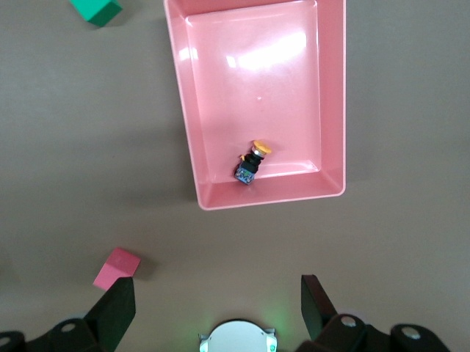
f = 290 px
**What up/down adjustment of the end effector, in its own frame, centers it on the pink bin @ [260, 64]? Tell me briefly.**
About 21.6 cm up.

**Estimate how far the pink bin @ [260, 64] sits to the left or right of the gripper tips. Tell me briefly.**
Probably 5.5 cm to the right.

**What is the depth gap between the gripper fingertips and the pink bin @ [260, 64], along the approach direction only? Answer in a sentence.**
The pink bin @ [260, 64] is 35.3 cm ahead.

